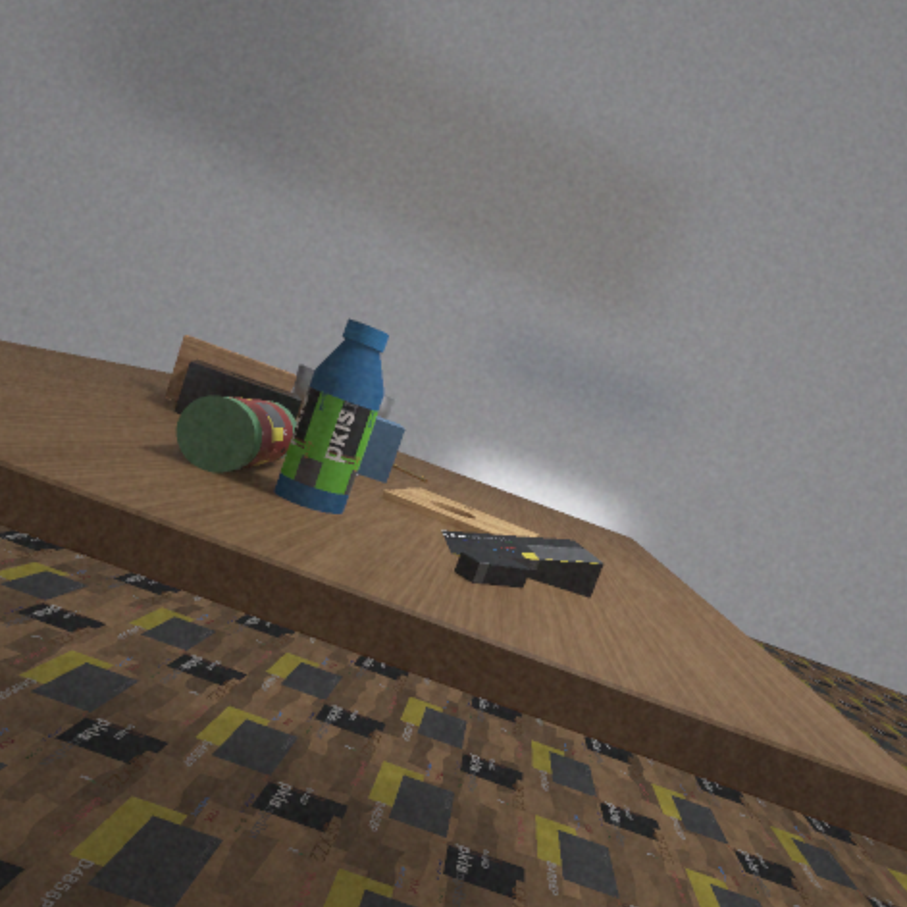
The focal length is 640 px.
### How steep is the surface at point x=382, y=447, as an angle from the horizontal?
Around 90°.

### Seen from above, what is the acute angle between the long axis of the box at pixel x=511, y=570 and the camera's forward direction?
Around 47°.

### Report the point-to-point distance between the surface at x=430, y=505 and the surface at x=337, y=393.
Around 0.192 m.

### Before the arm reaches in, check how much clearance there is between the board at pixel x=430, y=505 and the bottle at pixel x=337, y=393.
Around 0.105 m.

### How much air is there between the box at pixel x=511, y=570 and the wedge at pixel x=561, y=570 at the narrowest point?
Around 0.023 m.

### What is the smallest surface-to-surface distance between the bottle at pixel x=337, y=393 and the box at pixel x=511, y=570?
Around 0.103 m.

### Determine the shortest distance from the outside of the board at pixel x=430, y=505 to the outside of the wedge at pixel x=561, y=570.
Around 0.011 m.

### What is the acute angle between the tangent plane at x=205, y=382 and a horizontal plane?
Around 90°.

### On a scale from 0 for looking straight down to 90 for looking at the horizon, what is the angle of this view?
Around 87°.

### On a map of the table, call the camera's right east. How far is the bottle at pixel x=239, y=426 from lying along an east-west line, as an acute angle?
Around 89°.

